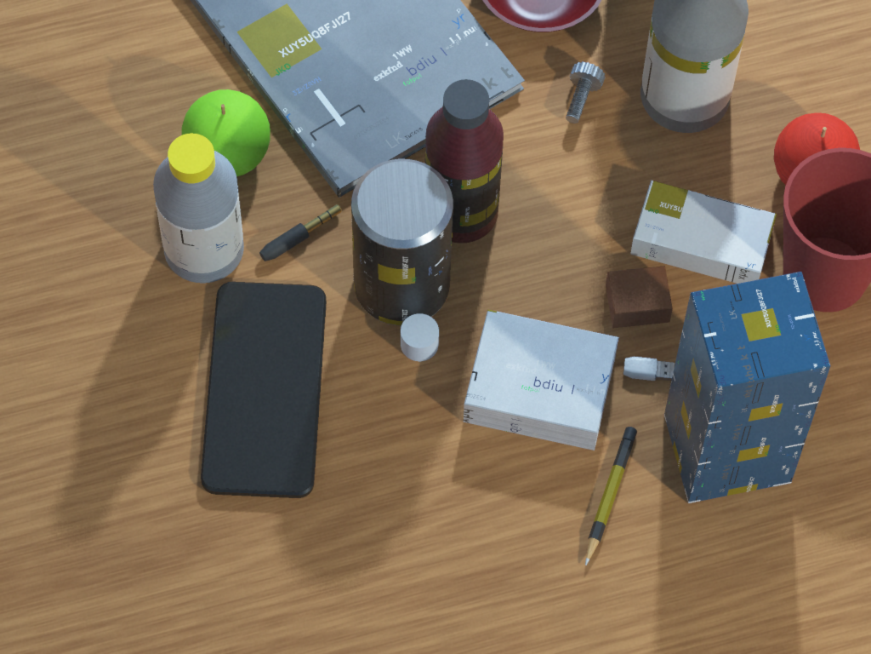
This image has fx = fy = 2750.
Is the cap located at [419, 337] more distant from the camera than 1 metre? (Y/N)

Y

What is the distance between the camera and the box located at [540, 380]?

Its depth is about 1.82 metres.

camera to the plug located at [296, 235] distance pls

Depth: 1.89 metres.

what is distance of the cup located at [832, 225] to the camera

It's about 1.89 metres away.

